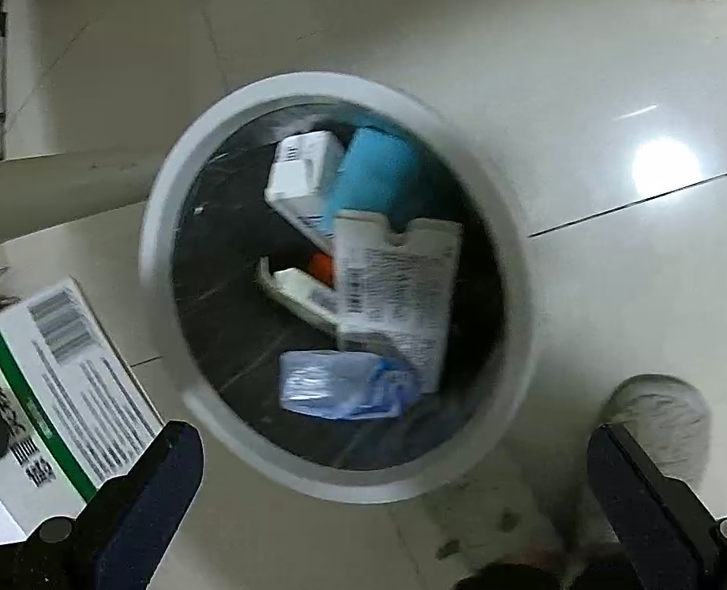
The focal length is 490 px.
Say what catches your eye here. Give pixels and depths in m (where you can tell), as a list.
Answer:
- tiled floor (673,70): 0.333 m
- round trash bin (334,291)

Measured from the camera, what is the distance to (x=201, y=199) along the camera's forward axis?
316 mm

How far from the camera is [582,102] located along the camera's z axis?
0.381 meters

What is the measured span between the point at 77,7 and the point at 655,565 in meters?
0.983

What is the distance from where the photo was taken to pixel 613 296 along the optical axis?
16.24 inches

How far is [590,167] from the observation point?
0.393 meters

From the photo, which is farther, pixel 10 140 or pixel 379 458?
pixel 10 140

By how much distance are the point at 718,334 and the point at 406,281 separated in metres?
0.325

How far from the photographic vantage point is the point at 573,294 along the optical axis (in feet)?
1.411

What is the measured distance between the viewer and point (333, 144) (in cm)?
30.3

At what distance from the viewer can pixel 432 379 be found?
13.19 inches

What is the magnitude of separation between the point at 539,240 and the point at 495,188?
0.248 m

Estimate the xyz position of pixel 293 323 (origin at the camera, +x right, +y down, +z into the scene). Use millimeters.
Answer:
(-59, 24, 408)

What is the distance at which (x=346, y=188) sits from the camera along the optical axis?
298 millimetres

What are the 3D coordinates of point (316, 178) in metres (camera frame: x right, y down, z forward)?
(-0.029, -0.070, 0.289)

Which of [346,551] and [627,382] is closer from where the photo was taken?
[627,382]

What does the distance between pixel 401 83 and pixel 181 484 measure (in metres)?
0.439

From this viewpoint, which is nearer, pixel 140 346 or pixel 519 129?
pixel 519 129
